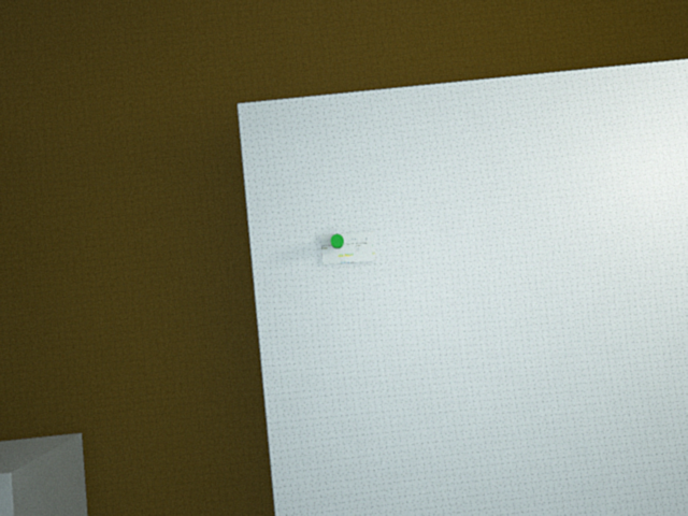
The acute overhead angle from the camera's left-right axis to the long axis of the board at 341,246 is 4 deg.
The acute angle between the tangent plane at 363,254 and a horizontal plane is 1 deg.
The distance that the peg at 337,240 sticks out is 0.050 meters.
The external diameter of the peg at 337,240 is 0.027 meters.
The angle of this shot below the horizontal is 87 deg.
